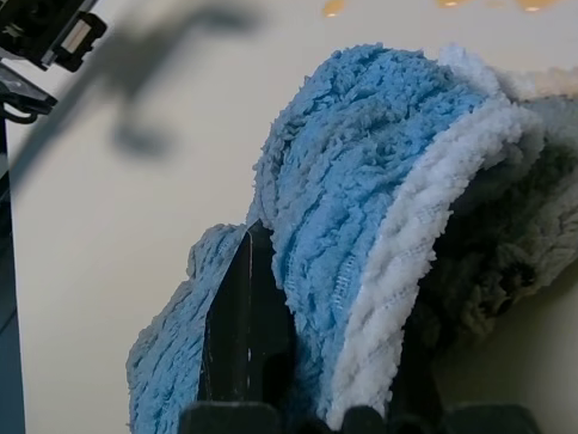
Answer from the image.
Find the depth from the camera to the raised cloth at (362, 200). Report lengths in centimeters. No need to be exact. 9 cm
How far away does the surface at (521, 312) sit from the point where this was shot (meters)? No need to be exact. 0.10 m
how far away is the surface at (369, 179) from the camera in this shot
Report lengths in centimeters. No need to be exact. 9 cm
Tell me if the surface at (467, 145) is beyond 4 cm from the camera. Yes
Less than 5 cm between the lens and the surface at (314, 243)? No
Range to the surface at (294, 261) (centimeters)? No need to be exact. 9 cm
